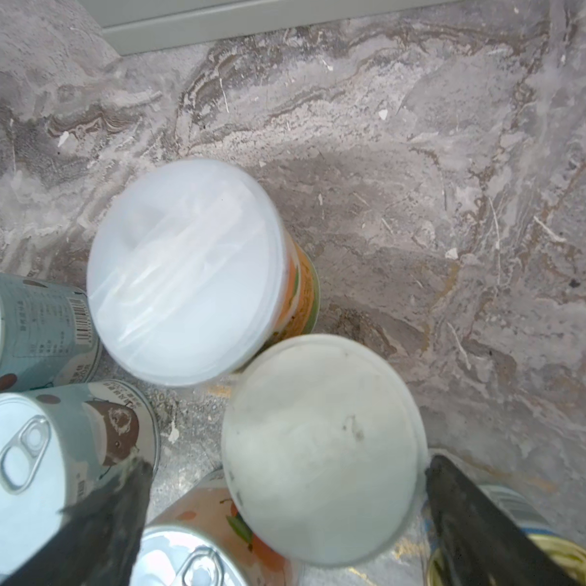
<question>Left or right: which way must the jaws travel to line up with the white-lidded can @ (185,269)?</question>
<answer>From the hand's current position, the white-lidded can @ (185,269) is to the left.</answer>
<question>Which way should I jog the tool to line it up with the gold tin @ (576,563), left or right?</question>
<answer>With respect to the fingers, the gold tin @ (576,563) is located on the right.</answer>
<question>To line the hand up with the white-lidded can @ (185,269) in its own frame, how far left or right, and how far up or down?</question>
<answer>To center the white-lidded can @ (185,269) on the tool axis, the gripper moves 0.032 meters left and 0.044 meters up.</answer>
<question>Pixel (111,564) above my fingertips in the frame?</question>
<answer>No.</answer>
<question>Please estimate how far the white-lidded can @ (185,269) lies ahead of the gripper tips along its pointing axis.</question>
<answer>The remaining forward travel before the fingers are even with the white-lidded can @ (185,269) is 0.038 meters.</answer>
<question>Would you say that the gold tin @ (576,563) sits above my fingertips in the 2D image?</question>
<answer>No.</answer>
